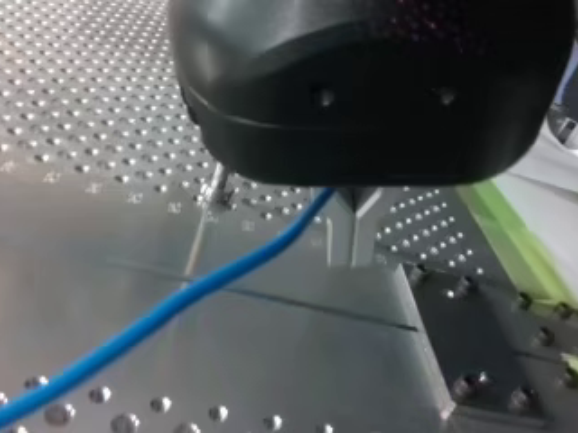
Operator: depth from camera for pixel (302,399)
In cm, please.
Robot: roughly 20.9 cm
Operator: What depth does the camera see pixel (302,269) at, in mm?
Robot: roughly 280 mm
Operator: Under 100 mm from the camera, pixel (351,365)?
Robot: no
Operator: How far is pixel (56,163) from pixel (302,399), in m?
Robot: roughly 0.177 m
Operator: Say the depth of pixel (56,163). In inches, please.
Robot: roughly 11.3 in
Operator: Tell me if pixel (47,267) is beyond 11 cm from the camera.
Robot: yes
